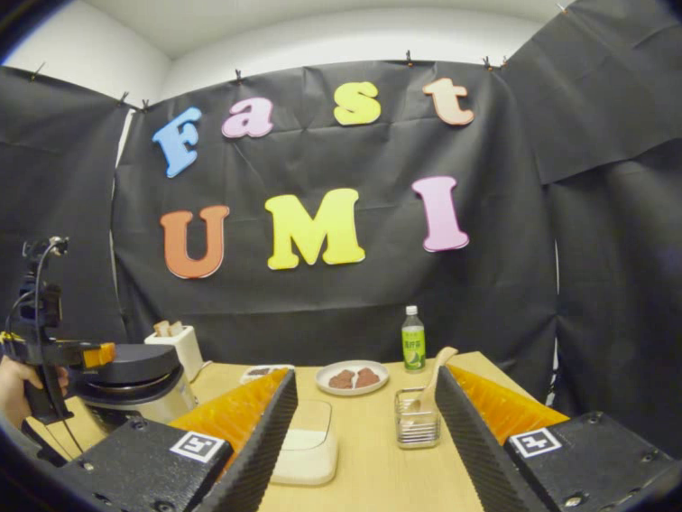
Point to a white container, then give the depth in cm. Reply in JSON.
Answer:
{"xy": [308, 455], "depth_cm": 33.4}

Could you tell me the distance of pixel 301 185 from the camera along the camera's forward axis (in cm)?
106.6

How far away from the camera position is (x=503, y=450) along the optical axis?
6.2 centimetres

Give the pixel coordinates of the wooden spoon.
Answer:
(440, 361)

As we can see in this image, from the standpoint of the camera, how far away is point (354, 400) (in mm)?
622

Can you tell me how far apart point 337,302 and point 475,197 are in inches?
25.98

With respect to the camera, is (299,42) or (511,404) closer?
(511,404)

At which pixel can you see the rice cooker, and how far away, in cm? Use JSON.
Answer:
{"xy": [134, 382], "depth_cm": 35.4}

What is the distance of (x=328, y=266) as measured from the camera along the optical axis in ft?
3.375

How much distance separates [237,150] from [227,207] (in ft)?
0.910

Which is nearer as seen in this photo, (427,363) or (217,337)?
(427,363)

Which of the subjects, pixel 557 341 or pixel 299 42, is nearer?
pixel 557 341

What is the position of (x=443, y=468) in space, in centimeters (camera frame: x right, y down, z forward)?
(15.6, 38.3, 31.8)

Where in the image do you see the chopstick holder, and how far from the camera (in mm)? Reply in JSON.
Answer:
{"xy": [416, 420], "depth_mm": 398}

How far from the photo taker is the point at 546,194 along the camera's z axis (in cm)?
87.8

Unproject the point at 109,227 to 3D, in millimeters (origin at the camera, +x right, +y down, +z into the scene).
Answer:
(-990, -140, 933)

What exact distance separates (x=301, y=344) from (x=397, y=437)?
2.121 ft

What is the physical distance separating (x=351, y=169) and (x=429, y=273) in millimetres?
527

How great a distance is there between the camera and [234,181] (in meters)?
1.059

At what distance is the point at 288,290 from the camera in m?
1.029

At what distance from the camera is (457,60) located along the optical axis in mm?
1022
